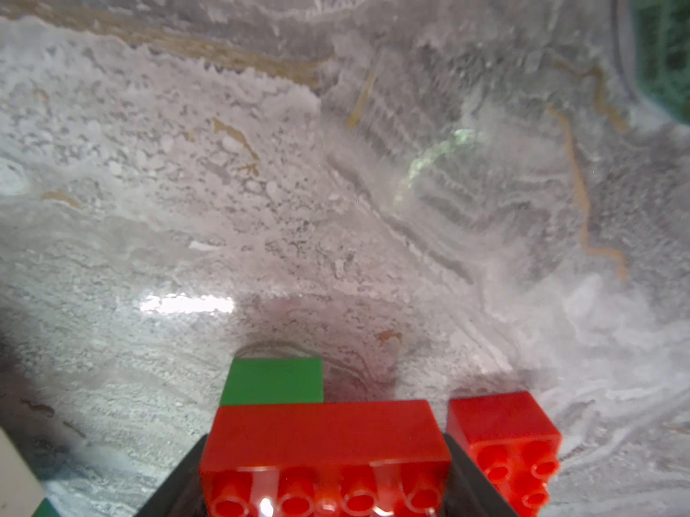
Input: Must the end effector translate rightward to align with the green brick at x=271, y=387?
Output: No
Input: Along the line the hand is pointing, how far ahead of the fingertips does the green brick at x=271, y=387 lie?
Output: The approach depth from the fingertips to the green brick at x=271, y=387 is about 13 mm.
